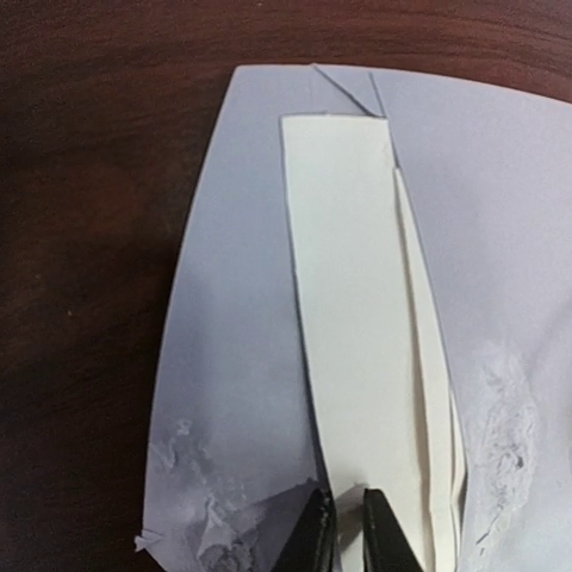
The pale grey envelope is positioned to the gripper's right.
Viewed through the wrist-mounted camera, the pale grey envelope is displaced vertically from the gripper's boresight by 3.1 inches up.
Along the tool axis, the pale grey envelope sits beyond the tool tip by 2.1 inches.
